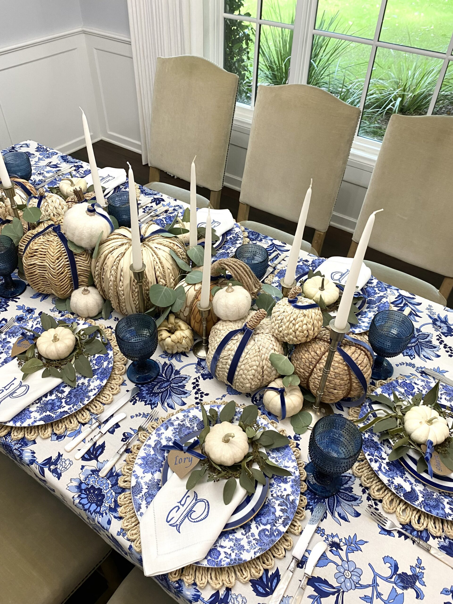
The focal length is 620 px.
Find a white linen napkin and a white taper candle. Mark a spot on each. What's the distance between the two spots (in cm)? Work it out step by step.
White linen napkin: at (183, 523), depth: about 114.6 cm
White taper candle: at (354, 275), depth: about 107.5 cm
Gap in the image plane: about 54.4 cm
Depth gap = 114.6 - 107.5 = 7.1 cm
Distance = sqrt(gap in the image plane^2 + depth gap^2) = sqrt(54.4^2 + 7.1^2) = 54.9 cm
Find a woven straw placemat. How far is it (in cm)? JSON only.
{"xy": [210, 572], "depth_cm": 111.1}
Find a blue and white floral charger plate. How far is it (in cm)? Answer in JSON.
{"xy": [234, 537], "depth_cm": 114.2}
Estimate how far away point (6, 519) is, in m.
1.490
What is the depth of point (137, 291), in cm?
147.8
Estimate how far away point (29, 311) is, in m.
1.622
